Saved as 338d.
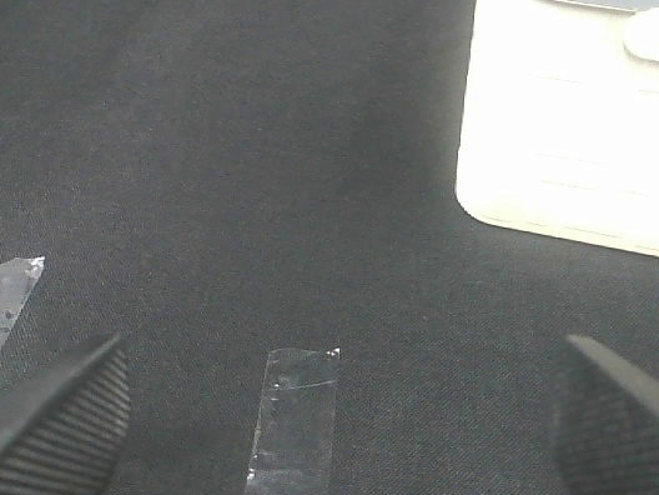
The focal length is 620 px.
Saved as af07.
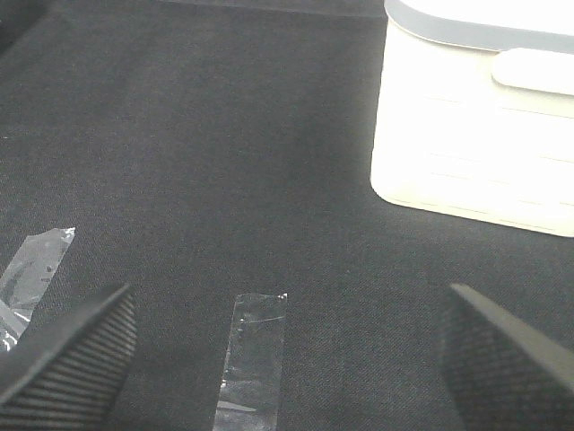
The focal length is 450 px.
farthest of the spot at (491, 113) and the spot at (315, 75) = The spot at (315, 75).
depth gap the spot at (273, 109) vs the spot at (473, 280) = 15.2 centimeters.
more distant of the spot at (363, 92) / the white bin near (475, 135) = The spot at (363, 92).
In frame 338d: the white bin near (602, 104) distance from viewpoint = 33.2 centimeters.
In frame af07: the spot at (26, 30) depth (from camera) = 66.1 centimeters.
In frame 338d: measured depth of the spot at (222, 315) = 40.8 centimeters.
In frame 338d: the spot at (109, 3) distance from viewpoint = 63.2 centimeters.
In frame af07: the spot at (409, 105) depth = 34.8 centimeters.
